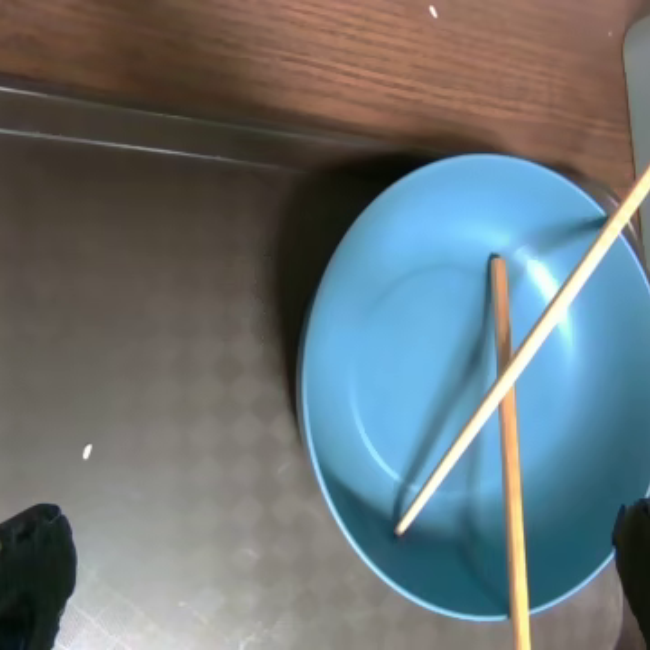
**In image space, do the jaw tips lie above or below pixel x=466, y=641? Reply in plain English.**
In the photo, the jaw tips are above pixel x=466, y=641.

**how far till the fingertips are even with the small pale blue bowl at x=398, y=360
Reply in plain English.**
Moving straight along its axis, the tool tip reaches the level of the small pale blue bowl at x=398, y=360 after 7 in.

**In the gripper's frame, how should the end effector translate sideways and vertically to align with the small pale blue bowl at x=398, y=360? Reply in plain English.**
The sideways and vertical offset from the gripper's axis to the small pale blue bowl at x=398, y=360 is 1 in to the right and 3 in down.

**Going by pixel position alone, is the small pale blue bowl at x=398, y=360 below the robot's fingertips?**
No.

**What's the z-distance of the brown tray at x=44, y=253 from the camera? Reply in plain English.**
Seen from the camera, the brown tray at x=44, y=253 lies at a depth of 9 in.

